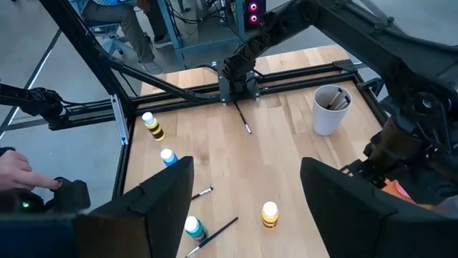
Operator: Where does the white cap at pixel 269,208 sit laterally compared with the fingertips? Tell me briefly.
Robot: 6.8 centimetres right, more or less.
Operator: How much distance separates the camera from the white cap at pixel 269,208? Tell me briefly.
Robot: I'd say 44.2 centimetres.
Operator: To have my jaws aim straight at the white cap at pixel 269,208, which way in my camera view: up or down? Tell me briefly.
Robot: Nudge it down.
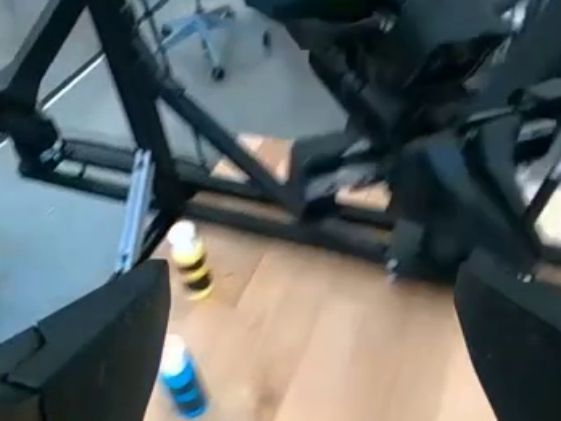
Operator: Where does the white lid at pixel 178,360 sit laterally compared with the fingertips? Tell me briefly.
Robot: 9.1 centimetres left, more or less.
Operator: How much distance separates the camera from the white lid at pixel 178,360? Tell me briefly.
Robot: I'd say 45.6 centimetres.
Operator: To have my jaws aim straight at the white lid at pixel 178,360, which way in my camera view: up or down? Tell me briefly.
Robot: Nudge it down.
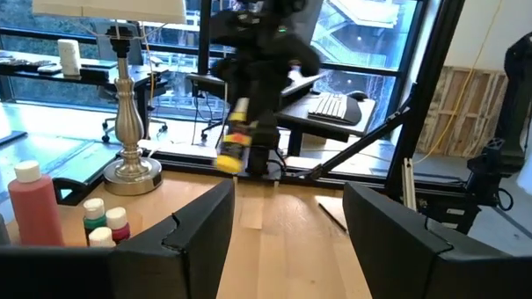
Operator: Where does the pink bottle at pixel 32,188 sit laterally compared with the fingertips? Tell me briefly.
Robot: 33.1 centimetres left, more or less.
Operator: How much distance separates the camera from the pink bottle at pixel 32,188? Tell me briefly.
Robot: I'd say 39.2 centimetres.
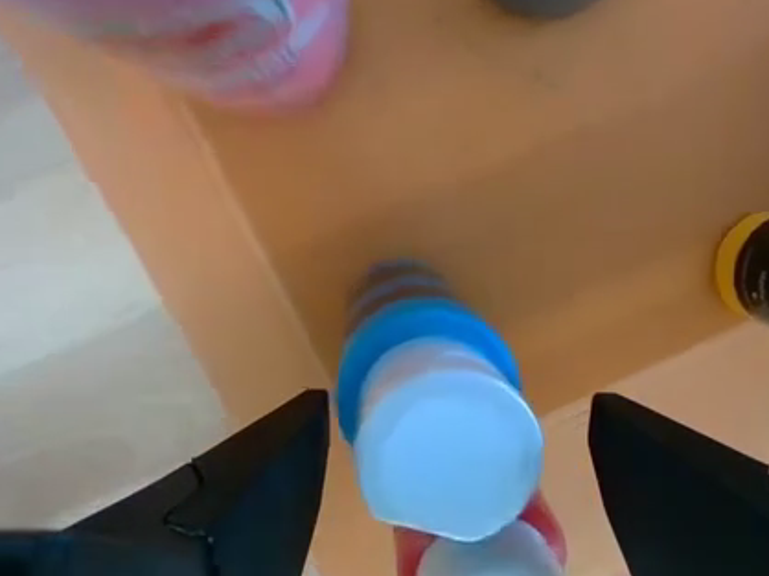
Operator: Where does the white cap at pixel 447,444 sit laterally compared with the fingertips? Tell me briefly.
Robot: 0.4 centimetres left, more or less.
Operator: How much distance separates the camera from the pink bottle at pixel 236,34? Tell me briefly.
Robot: I'd say 7.3 centimetres.
